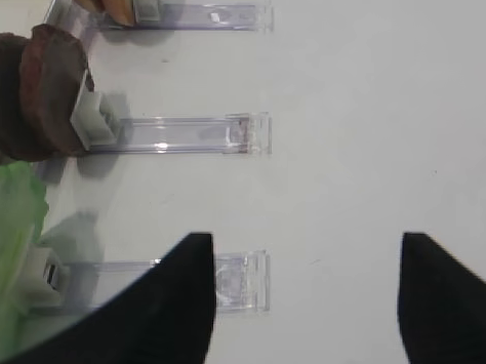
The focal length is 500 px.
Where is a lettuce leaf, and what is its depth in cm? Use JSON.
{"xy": [2, 248], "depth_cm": 27.1}
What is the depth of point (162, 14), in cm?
48.7
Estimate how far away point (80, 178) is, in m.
0.375
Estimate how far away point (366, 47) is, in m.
0.472
